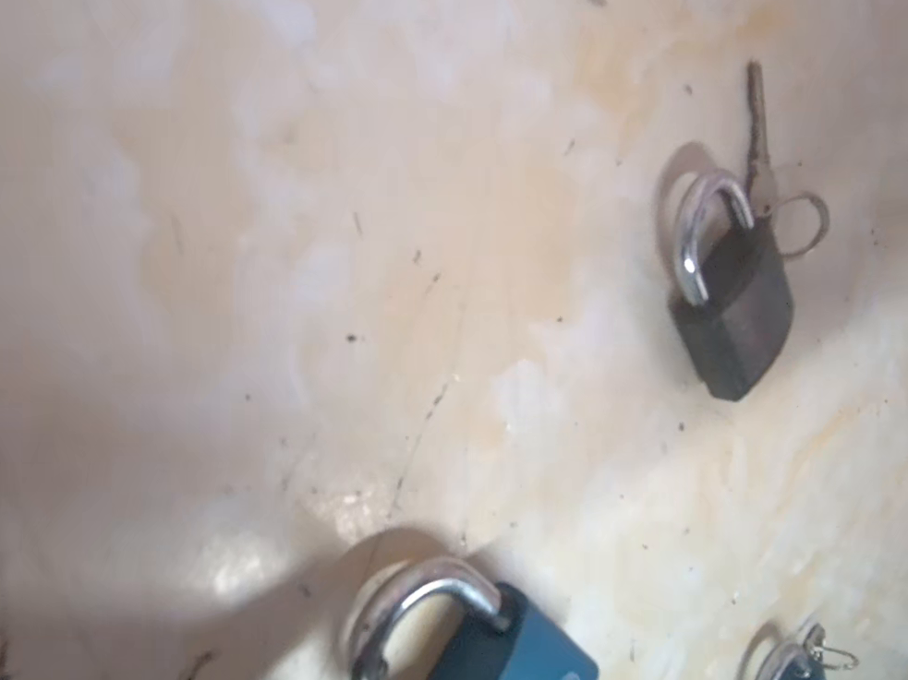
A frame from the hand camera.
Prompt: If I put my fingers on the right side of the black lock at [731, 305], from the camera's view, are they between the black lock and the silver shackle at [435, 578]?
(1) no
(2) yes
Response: 1

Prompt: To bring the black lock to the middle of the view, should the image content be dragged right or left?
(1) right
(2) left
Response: 2

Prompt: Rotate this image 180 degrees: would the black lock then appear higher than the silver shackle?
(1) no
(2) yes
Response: 1

